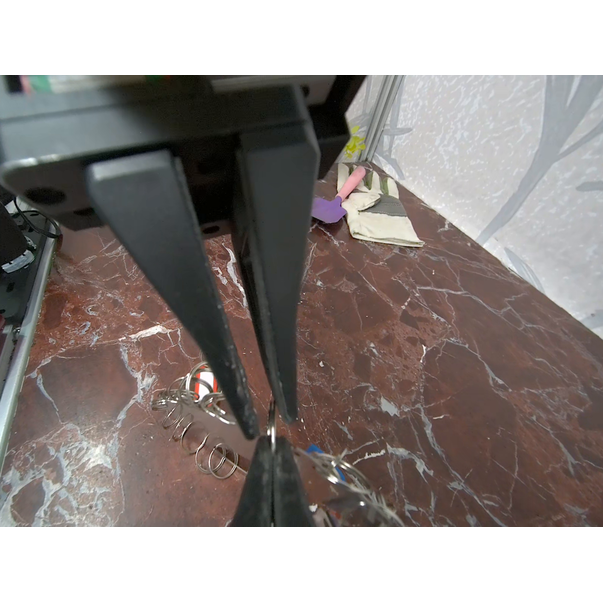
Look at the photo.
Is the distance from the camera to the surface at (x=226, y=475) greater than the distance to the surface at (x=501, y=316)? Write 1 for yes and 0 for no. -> 0
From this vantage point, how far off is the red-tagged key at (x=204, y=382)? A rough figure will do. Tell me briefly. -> Somewhere near 9 in.
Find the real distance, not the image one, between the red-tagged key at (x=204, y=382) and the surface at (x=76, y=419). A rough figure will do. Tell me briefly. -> Approximately 4 in.
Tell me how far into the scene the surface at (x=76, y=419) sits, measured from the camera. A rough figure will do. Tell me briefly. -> 8 in.
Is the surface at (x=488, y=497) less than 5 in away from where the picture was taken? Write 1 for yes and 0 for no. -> 0
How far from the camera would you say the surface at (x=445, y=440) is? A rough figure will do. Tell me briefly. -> 11 in from the camera.
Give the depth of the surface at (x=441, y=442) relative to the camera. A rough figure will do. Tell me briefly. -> 11 in, roughly.
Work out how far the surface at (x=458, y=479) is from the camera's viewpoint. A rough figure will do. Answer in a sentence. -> It's 10 in away.
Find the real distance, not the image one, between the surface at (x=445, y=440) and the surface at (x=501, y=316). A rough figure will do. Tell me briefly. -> 9 in or so.
